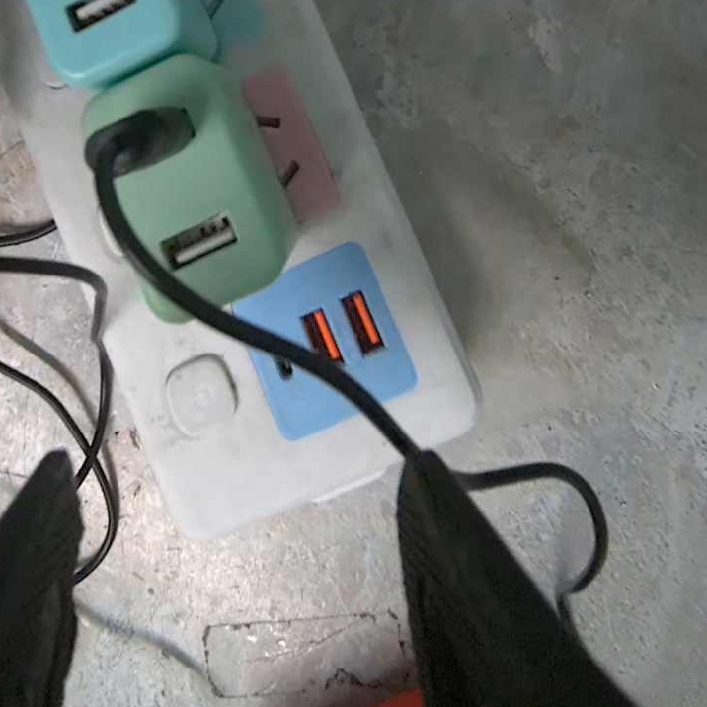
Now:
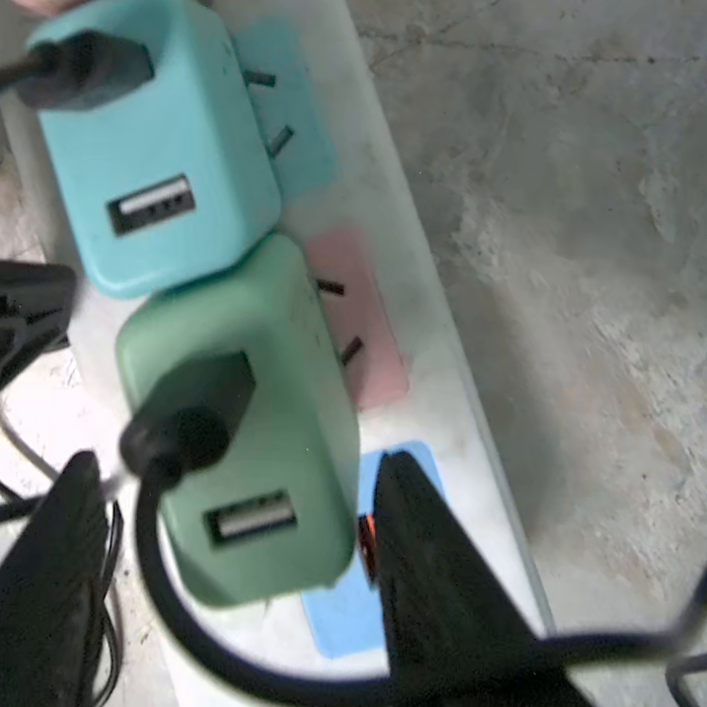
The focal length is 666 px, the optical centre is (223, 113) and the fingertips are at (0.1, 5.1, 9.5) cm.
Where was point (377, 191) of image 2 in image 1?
[300, 35]
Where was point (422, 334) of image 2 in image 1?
[347, 150]
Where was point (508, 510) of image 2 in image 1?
[435, 293]
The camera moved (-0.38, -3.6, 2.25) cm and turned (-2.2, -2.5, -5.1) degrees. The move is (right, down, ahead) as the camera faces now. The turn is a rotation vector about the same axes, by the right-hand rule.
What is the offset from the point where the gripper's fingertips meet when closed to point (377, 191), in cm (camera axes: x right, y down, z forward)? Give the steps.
Match in image 1: (300, 35)
Lens distortion: small
Without the rotation = (300, 35) rotated by (2.2, 2.5, 5.1) degrees = (338, 17)
Parallax in y = 17 - 191 = -174 px
Pixels from centre = 17 - 113 = -96 px
Depth = (focal length * move down - pixels from centre * move ahead) / parallax = (666 * (-3.6) - (-96) * 2.25) / (-174) = (-2397.6 - (-216)) / (-174) = -2181.6 / (-174) = 12.5 cm
Right of the camera = (x - centre x) * depth / focal length = (377 - 223) * 12.5 / 666 = 2.9 cm
Down from the camera = (y - centre y) * depth / focal length = (191 - 113) * 12.5 / 666 = 1.5 cm
Offset = (right, down, depth) - fingertips = (2.9, 1.5, 12.5) - (0.1, 5.1, 9.5) = (2.8, -3.6, 3.0) cm
Between the fingers? no
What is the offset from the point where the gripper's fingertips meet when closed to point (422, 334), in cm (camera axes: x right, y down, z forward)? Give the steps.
Match in image 1: (347, 150)
Lens distortion: small
Without the rotation = (347, 150) rotated by (2.2, 2.5, 5.1) degrees = (374, 137)
Parallax in y = 137 - 334 = -197 px
Pixels from centre = 137 - 113 = 24 px
Depth = (focal length * move down - pixels from centre * move ahead) / parallax = (666 * (-3.6) - 24 * 2.25) / (-197) = (-2397.6 - 54) / (-197) = -2451.6 / (-197) = 12.4 cm
Right of the camera: about 3.7 cm
Down from the camera: about 3.8 cm
Offset = (right, down, depth) - fingertips = (3.7, 3.8, 12.4) - (0.1, 5.1, 9.5) = (3.6, -1.3, 2.9) cm
Between the fingers? no
